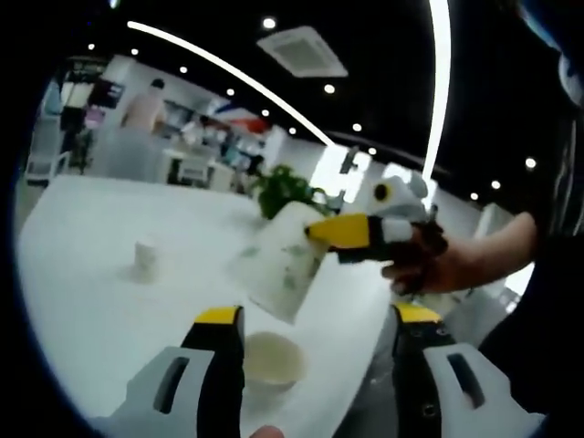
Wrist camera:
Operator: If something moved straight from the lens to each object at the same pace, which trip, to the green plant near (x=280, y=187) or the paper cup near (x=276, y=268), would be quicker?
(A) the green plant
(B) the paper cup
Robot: (B) the paper cup
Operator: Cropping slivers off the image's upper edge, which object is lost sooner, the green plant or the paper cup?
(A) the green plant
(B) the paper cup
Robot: (A) the green plant
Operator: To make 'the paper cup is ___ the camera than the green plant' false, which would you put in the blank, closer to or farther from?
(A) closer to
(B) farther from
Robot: (B) farther from
